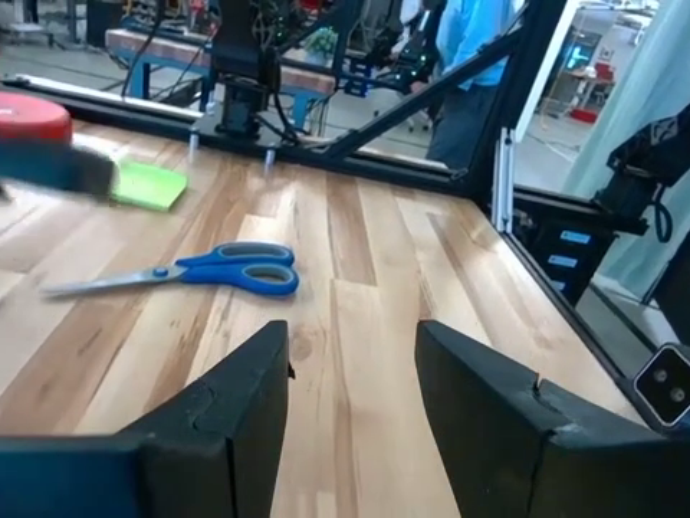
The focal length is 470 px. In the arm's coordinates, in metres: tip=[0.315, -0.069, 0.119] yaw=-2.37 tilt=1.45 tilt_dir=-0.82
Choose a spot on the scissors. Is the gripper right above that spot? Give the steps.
Scissors: at (247, 265)
Spot straight below the gripper: below the picture
Error right in the picture: about -0.046 m
Error up in the picture: about 0.247 m
Picture right, in the arm's axes = (cos(yaw), sin(yaw)) = (cos(-2.37), sin(-2.37)) = (-0.717, -0.697)
Picture up, in the arm's axes = (-sin(yaw), cos(yaw)) = (0.697, -0.717)
Move = error right * picture right + error up * picture up = -0.046 * (-0.717, -0.697) + 0.247 * (0.697, -0.717) = (0.205, -0.145) m
New position = tip + move = (0.315, -0.069) + (0.205, -0.145) = (0.520, -0.214) m
Length of the move = sqrt(0.205^2 + (-0.145)^2) = 0.251 m
Lined up (within 0.02 m)? 0.251 >= 0.02, so no
